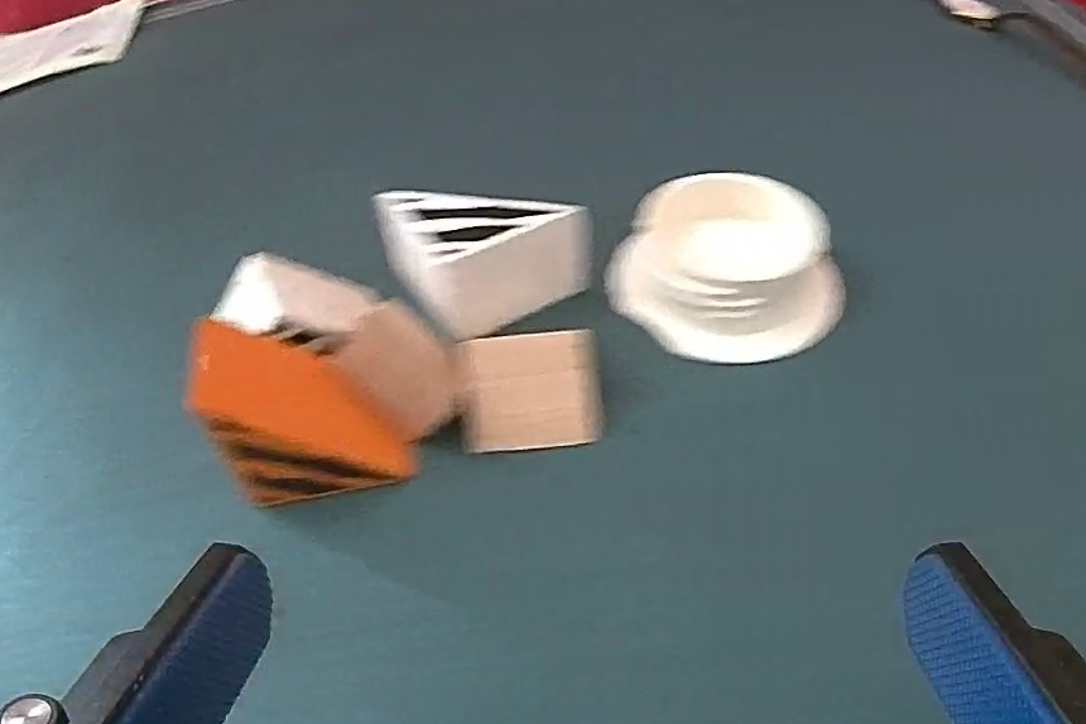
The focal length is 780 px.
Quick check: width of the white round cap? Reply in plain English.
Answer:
The physical width of the white round cap comes out to 72 millimetres.
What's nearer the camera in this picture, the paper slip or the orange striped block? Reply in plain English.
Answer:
For the paper slip versus the orange striped block, closer to the camera is the orange striped block.
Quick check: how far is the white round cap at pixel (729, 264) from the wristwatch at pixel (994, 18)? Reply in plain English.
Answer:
Between the white round cap and the wristwatch, the distance is 304 millimetres.
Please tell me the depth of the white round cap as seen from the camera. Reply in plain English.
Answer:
Along the camera's viewing axis, the white round cap is 206 millimetres out.
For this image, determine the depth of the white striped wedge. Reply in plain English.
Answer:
Seen from the camera, the white striped wedge lies at a depth of 201 millimetres.
